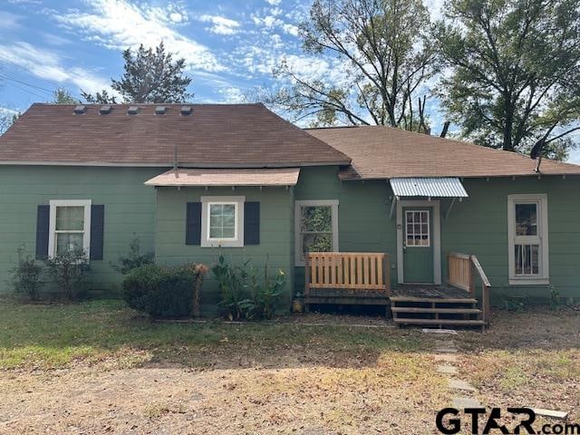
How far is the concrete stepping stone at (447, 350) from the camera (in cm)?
568.4
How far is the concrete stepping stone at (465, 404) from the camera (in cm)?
381.4
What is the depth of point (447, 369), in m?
4.86
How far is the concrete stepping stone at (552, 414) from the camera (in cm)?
355.1
